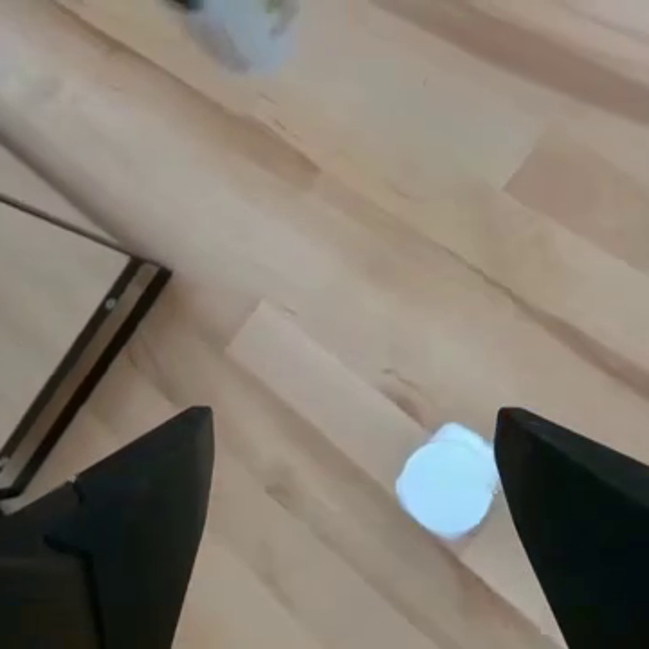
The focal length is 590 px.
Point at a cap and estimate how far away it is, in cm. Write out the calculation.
Location: (447, 480)
Edge pixels: (418, 448), (485, 516)
Size in pixels = sqrt((485 - 418)^2 + (516 - 448)^2) = 95 px
Physical size ≈ 3.9 cm
Depth = focal length * physical size / size in pixels = 590 * 3.9 / 95 = 24.2 cm
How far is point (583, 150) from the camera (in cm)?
33.7
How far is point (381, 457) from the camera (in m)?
0.347
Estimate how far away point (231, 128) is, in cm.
41.5
